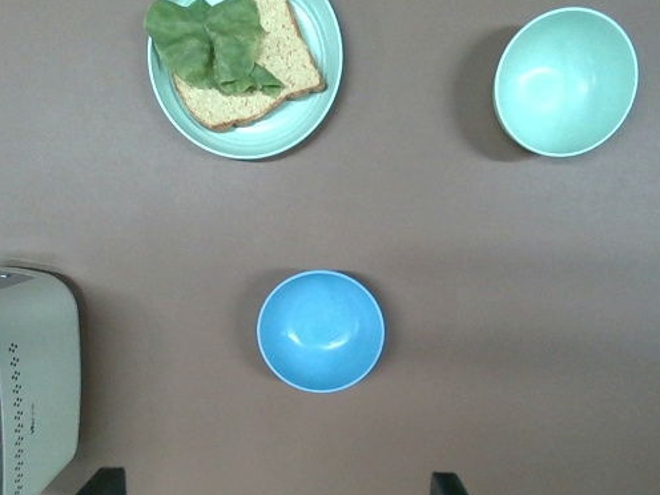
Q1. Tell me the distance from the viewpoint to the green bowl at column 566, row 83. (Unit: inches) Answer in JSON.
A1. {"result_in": 20.9}

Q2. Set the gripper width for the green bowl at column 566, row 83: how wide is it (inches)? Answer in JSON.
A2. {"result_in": 5.2}

